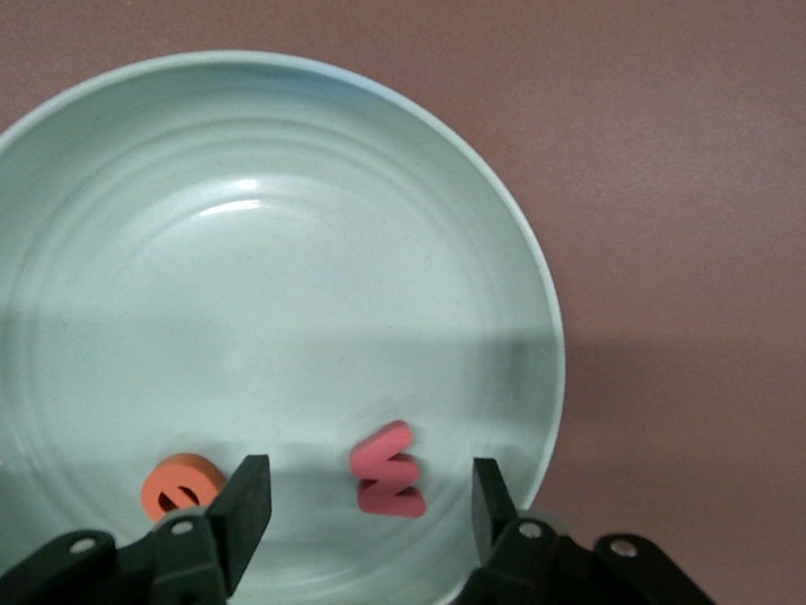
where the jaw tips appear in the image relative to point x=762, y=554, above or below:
above
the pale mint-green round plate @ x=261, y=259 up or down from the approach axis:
up
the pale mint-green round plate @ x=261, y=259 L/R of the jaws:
left
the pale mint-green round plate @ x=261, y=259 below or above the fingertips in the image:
above
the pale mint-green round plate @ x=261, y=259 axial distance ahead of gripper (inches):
0.5
